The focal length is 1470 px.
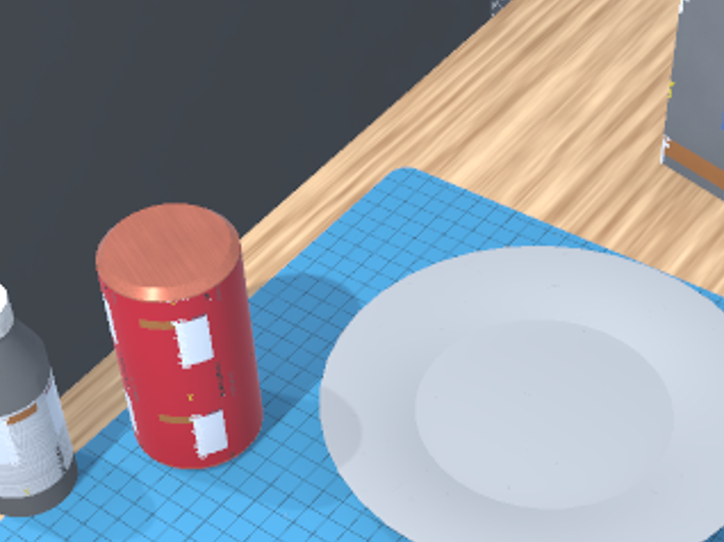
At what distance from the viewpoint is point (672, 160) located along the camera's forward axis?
877 millimetres

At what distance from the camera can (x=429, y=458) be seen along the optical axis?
2.351ft

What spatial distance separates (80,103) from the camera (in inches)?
46.55

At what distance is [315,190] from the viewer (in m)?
0.88

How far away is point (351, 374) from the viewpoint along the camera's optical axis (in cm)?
75.0

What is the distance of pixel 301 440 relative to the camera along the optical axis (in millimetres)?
735

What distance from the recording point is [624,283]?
31.20 inches

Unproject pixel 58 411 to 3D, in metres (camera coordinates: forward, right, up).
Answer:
(0.688, -0.143, -0.066)

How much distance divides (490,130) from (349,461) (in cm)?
28.9

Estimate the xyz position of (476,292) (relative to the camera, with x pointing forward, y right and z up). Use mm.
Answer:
(795, 62, -12)

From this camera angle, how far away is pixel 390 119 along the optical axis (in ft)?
3.06
